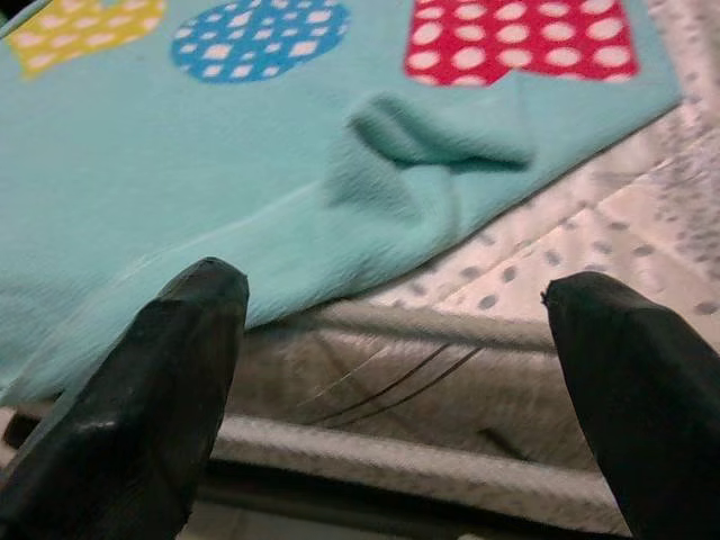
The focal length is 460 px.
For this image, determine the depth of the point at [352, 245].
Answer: 0.191 metres
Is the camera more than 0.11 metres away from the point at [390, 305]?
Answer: yes
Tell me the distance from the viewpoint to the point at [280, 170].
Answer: 0.235 metres
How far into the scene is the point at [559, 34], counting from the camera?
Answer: 0.287 metres
